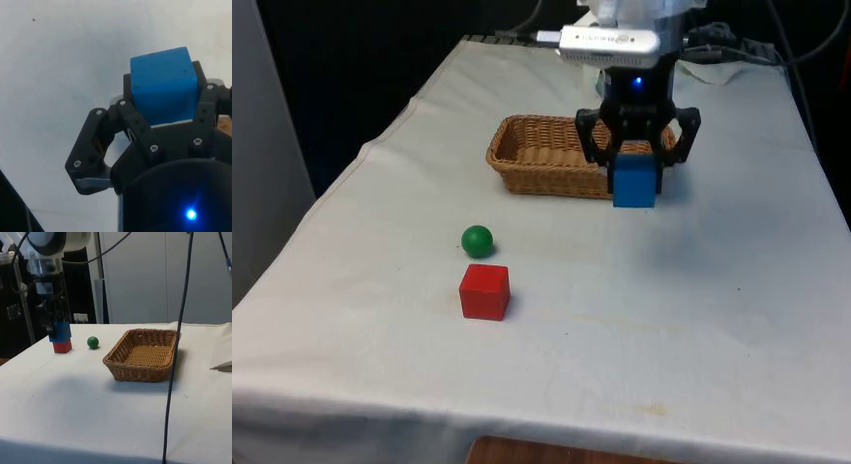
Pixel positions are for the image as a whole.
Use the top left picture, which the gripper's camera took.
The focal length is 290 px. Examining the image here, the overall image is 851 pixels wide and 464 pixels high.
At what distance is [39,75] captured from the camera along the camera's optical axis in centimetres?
41.0

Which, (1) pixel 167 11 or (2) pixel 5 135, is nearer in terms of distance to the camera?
(1) pixel 167 11

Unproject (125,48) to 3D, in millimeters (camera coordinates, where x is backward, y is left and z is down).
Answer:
(-375, -12, -86)

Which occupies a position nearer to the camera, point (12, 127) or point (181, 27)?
point (181, 27)

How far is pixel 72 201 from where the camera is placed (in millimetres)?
607

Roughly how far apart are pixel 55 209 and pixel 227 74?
1.467 feet

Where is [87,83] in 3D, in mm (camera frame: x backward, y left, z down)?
(-413, 39, -46)

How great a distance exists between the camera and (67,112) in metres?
0.451

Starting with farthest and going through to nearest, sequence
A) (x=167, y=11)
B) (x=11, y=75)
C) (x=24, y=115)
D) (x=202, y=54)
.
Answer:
1. (x=24, y=115)
2. (x=11, y=75)
3. (x=202, y=54)
4. (x=167, y=11)

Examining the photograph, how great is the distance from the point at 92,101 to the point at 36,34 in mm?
118

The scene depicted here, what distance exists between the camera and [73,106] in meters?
0.443

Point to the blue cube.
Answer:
(164,84)

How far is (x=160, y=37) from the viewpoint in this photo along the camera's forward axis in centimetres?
36.4

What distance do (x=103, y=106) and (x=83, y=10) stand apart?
0.473ft

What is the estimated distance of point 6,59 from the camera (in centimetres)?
39.6

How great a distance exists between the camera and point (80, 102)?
43.6cm

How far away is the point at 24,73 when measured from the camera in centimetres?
40.9

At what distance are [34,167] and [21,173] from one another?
34 mm
